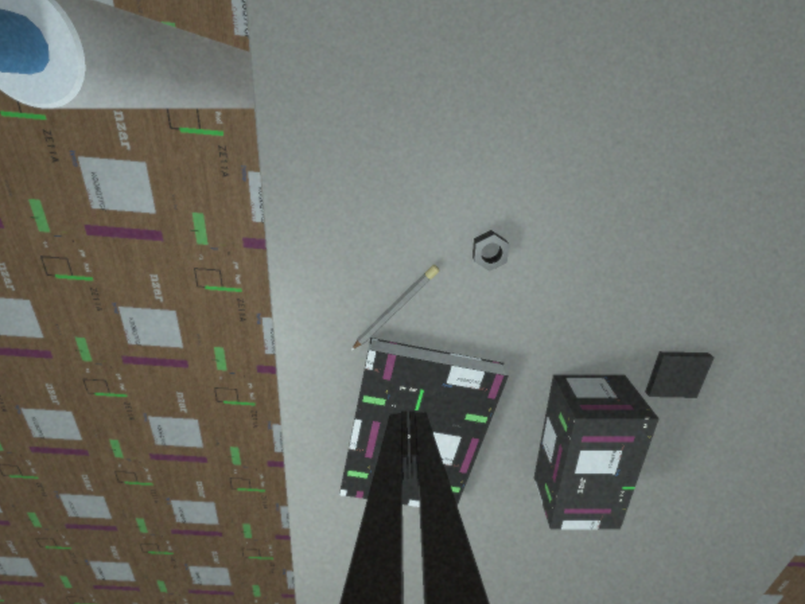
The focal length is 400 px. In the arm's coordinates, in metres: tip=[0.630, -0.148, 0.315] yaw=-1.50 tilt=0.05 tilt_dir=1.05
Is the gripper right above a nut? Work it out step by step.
Nut: pixel (494, 260)
Spot straight below the gripper: (413, 222)
Offset right in the picture: about 0.080 m
Offset up in the picture: about -0.036 m
Picture right, in the arm's axes = (cos(yaw), sin(yaw)) = (cos(-1.50), sin(-1.50)) = (0.071, -0.997)
Picture up, in the arm's axes = (-sin(yaw), cos(yaw)) = (0.997, 0.071)
Move = offset right * picture right + offset up * picture up = 0.080 * (0.071, -0.997) + (-0.036) * (0.997, 0.071) = (-0.030, -0.082) m
New position = tip + move = (0.630, -0.148) + (-0.030, -0.082) = (0.600, -0.230) m
Length of the move = sqrt((-0.030)^2 + (-0.082)^2) = 0.087 m
Lined up (within 0.02 m)? 0.087 >= 0.02, so no
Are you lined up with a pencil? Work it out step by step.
Pencil: pixel (396, 306)
Spot straight below the gripper: (413, 222)
Offset right in the picture: about -0.019 m
Offset up in the picture: about -0.086 m
Picture right, in the arm's axes = (cos(yaw), sin(yaw)) = (cos(-1.50), sin(-1.50)) = (0.071, -0.997)
Picture up, in the arm's axes = (-sin(yaw), cos(yaw)) = (0.997, 0.071)
Move = offset right * picture right + offset up * picture up = -0.019 * (0.071, -0.997) + (-0.086) * (0.997, 0.071) = (-0.087, 0.013) m
New position = tip + move = (0.630, -0.148) + (-0.087, 0.013) = (0.543, -0.135) m
Length of the move = sqrt((-0.087)^2 + 0.013^2) = 0.088 m
Lined up (within 0.02 m)? 0.088 >= 0.02, so no
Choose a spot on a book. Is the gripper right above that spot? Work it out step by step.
Book: pixel (432, 389)
Spot straight below the gripper: (413, 222)
Offset right in the picture: about 0.019 m
Offset up in the picture: about -0.182 m
Picture right, in the arm's axes = (cos(yaw), sin(yaw)) = (cos(-1.50), sin(-1.50)) = (0.071, -0.997)
Picture up, in the arm's axes = (-sin(yaw), cos(yaw)) = (0.997, 0.071)
Move = offset right * picture right + offset up * picture up = 0.019 * (0.071, -0.997) + (-0.182) * (0.997, 0.071) = (-0.180, -0.032) m
New position = tip + move = (0.630, -0.148) + (-0.180, -0.032) = (0.450, -0.180) m
Length of the move = sqrt((-0.180)^2 + (-0.032)^2) = 0.183 m
Lined up (within 0.02 m)? 0.183 >= 0.02, so no
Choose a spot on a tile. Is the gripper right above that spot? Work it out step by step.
Tile: pixel (679, 374)
Spot straight below the gripper: (413, 222)
Offset right in the picture: about 0.301 m
Offset up in the picture: about -0.177 m
Picture right, in the arm's axes = (cos(yaw), sin(yaw)) = (cos(-1.50), sin(-1.50)) = (0.071, -0.997)
Picture up, in the arm's axes = (-sin(yaw), cos(yaw)) = (0.997, 0.071)
Move = offset right * picture right + offset up * picture up = 0.301 * (0.071, -0.997) + (-0.177) * (0.997, 0.071) = (-0.155, -0.313) m
New position = tip + move = (0.630, -0.148) + (-0.155, -0.313) = (0.475, -0.461) m
Length of the move = sqrt((-0.155)^2 + (-0.313)^2) = 0.349 m
Lined up (within 0.02 m)? 0.349 >= 0.02, so no
